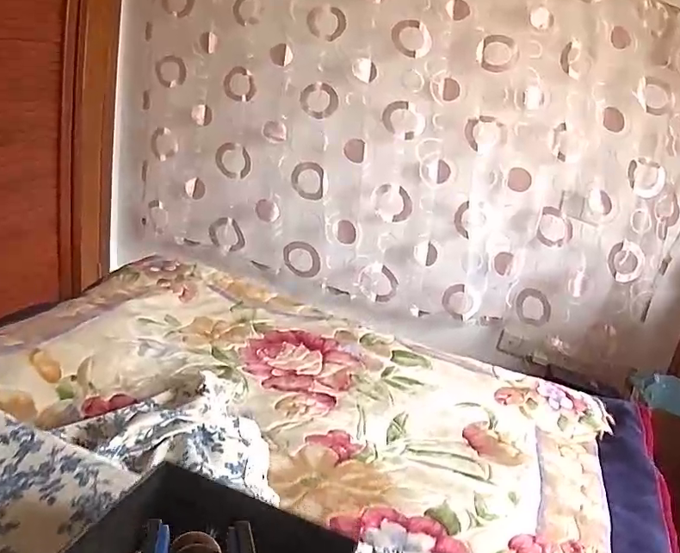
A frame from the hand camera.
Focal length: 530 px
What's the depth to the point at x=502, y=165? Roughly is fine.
6 ft.

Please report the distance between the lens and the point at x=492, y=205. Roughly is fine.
6 ft.

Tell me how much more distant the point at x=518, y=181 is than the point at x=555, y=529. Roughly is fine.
4 ft.

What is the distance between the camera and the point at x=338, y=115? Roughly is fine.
7 ft.

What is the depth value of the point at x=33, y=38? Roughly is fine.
3 ft.

